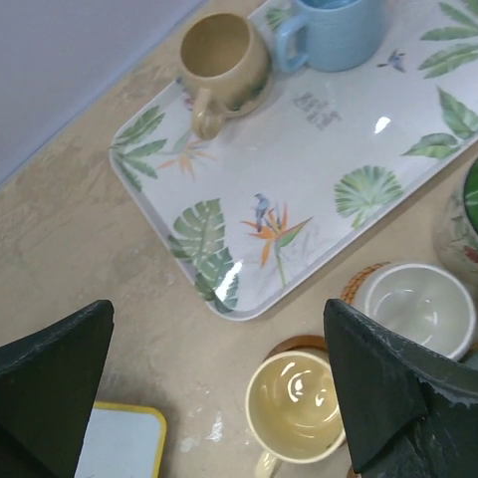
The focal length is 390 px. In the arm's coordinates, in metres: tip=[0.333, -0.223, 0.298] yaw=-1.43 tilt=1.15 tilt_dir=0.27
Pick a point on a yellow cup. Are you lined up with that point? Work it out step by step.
Yellow cup: at (239, 80)
Going straight down, the gripper lands at: (303, 340)
Offset right in the image ≈ -0.040 m
Offset up in the image ≈ 0.256 m
Image right, in the arm's axes = (cos(yaw), sin(yaw)) = (cos(-1.43), sin(-1.43)) = (0.140, -0.990)
Image up, in the arm's axes = (-sin(yaw), cos(yaw)) = (0.990, 0.140)
Move = offset right × image right + offset up × image up = -0.040 × (0.140, -0.990) + 0.256 × (0.990, 0.140) = (0.248, 0.075) m
Target = tip + move = (0.333, -0.223) + (0.248, 0.075) = (0.581, -0.148) m
Distance to move = √(0.248² + 0.075²) = 0.259 m
Lined up (within 0.02 m)? 0.259 ≥ 0.02, so no
